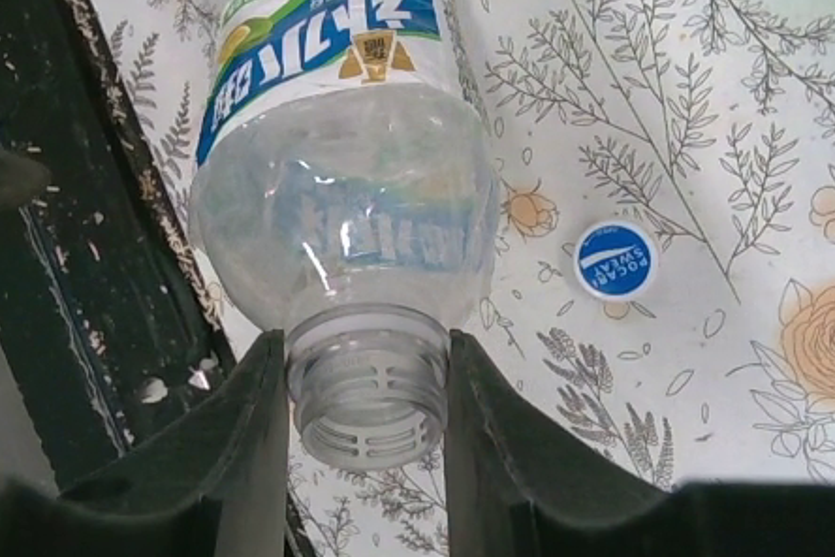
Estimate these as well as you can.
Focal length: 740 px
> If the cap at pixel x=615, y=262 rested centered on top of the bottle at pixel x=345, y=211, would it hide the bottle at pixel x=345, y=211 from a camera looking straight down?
no
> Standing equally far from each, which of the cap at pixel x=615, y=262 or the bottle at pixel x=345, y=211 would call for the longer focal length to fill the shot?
the cap
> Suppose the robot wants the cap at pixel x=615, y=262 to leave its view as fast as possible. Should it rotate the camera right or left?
left
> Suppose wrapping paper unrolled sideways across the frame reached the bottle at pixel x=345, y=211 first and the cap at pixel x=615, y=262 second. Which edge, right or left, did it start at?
left
